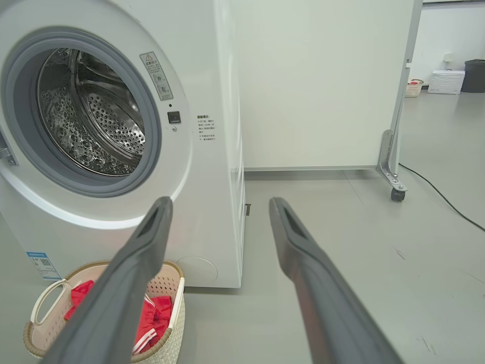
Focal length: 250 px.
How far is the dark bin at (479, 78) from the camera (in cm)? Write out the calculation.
Physical size ≈ 28.2 cm
Endpoints: (478, 92), (482, 59)
Size in pixels = √((482 - 478)² + (92 - 59)²) = 33 px
Distance from the camera = focal length · physical size / size in pixels = 250 · 28.2 / 33 = 213.6 cm
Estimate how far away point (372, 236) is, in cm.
77.2
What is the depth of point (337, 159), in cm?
102.0
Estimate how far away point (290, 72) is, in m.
0.870
